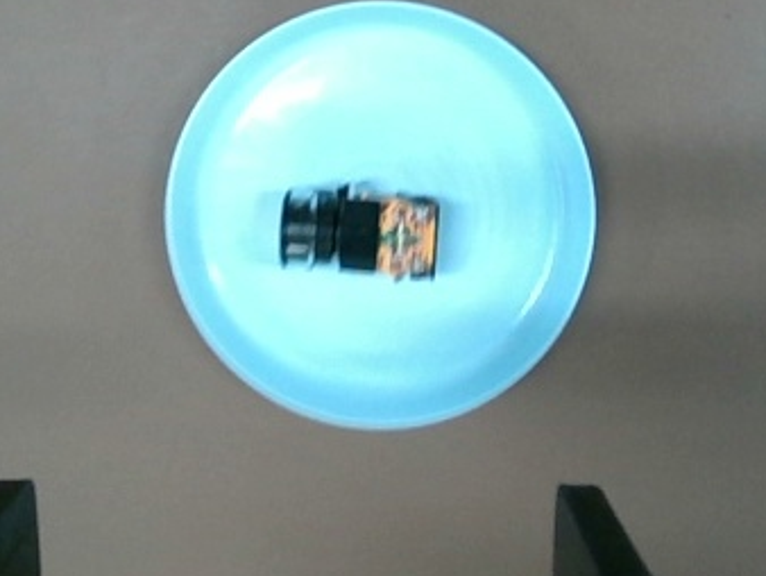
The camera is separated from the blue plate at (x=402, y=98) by 38 centimeters.
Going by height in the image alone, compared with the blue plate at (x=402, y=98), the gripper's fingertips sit lower.
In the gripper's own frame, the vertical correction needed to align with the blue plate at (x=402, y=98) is 9 centimeters up.
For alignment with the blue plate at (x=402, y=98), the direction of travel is right.
